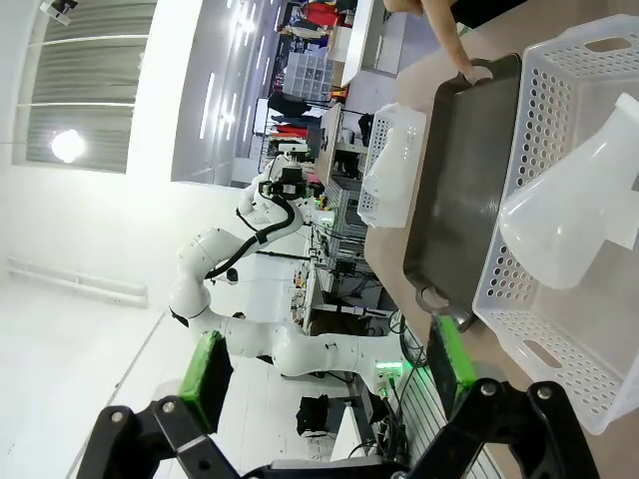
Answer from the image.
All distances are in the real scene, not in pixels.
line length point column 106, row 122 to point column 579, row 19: 4.72 metres
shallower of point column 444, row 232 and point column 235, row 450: Point column 444, row 232
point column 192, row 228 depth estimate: 4.31 metres
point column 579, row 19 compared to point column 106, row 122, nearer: Point column 579, row 19
